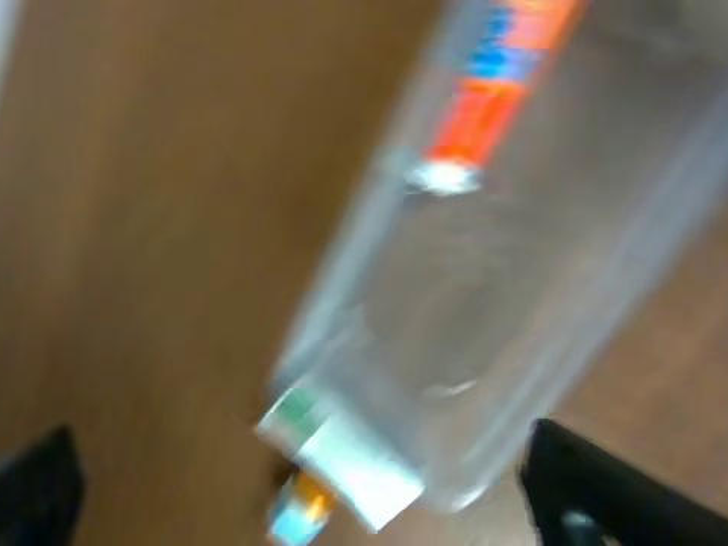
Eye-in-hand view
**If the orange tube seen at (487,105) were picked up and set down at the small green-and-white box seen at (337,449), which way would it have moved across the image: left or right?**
left

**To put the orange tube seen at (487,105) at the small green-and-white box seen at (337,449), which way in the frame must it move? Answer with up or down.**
down

